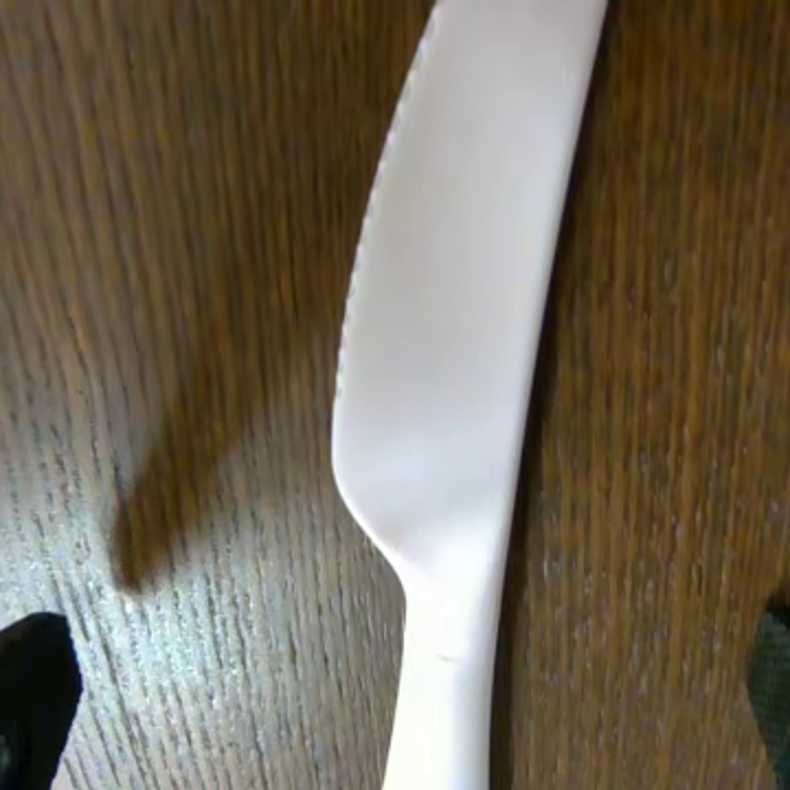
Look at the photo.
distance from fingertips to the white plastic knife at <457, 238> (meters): 0.05
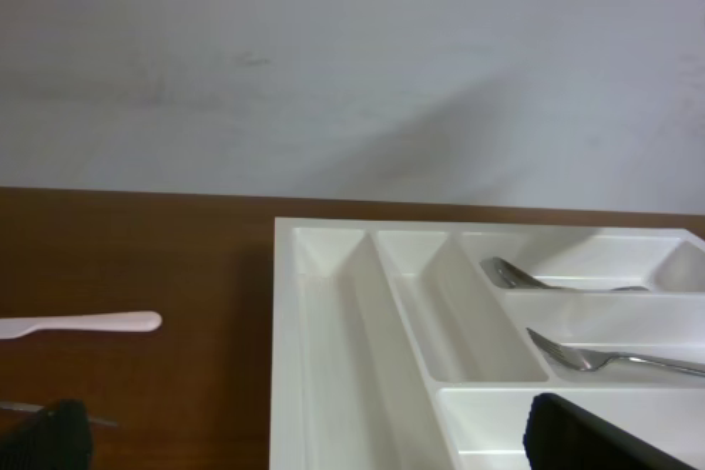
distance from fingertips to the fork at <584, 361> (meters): 0.35
